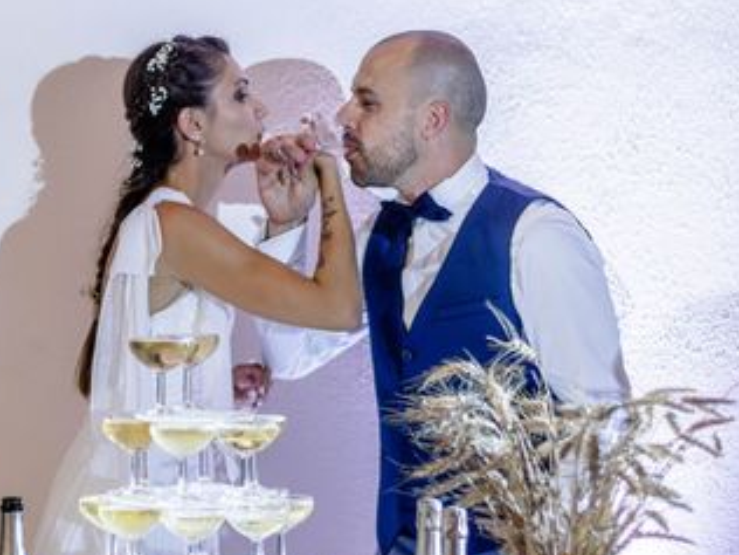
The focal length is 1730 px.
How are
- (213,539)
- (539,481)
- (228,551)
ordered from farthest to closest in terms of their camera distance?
(228,551)
(213,539)
(539,481)

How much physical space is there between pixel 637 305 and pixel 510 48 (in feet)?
2.06

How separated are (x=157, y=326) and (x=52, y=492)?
1.49ft

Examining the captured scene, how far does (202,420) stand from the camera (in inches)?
99.5

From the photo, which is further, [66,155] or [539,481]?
[66,155]

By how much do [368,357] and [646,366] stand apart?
0.61 meters

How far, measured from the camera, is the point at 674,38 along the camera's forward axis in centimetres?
379

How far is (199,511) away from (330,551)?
147cm

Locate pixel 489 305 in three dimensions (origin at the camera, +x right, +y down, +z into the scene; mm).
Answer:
(207, 48, 2987)

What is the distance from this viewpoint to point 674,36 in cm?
379

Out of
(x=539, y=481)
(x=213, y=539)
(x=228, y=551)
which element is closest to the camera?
(x=539, y=481)

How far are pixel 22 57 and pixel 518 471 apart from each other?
1.97 m

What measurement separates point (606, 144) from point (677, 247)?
0.27 meters

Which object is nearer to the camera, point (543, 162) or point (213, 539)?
point (213, 539)

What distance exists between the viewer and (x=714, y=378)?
382cm

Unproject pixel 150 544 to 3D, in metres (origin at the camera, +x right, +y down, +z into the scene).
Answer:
(-0.43, 0.53, 3.40)

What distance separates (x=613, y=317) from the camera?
10.3ft

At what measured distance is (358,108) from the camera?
341cm

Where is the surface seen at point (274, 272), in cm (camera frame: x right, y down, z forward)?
(-18, -1, 336)

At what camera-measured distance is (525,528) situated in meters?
2.20

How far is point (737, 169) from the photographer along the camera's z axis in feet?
12.5

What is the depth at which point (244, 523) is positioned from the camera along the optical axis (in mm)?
2426
